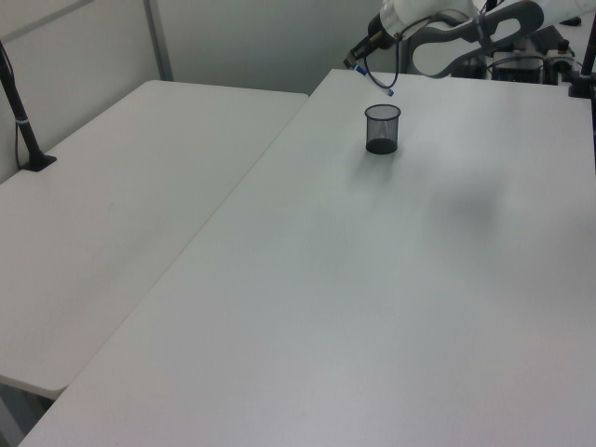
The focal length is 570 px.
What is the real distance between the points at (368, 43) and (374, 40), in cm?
2.0
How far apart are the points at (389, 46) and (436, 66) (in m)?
0.19
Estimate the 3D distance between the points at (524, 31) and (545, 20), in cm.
3.5
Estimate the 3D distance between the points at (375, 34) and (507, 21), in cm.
32.4
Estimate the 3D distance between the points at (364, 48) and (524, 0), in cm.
39.1
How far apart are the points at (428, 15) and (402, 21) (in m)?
0.06
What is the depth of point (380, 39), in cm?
123.3
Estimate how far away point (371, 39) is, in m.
1.25
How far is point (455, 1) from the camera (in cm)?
109.1
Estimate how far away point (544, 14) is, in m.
0.96
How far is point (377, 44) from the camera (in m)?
1.25
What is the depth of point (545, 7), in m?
0.95
